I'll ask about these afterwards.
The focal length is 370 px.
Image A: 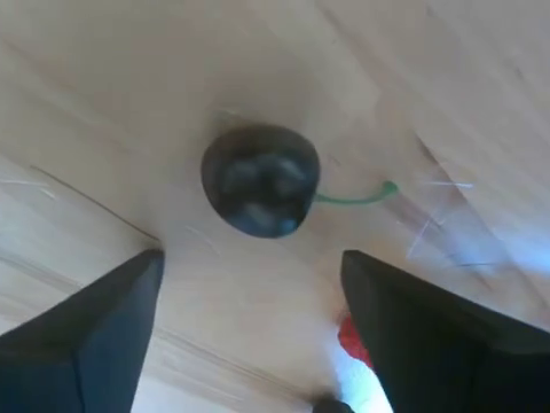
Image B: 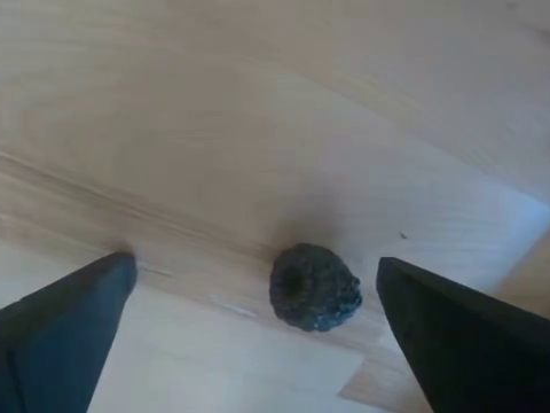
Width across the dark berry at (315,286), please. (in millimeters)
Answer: 26 mm
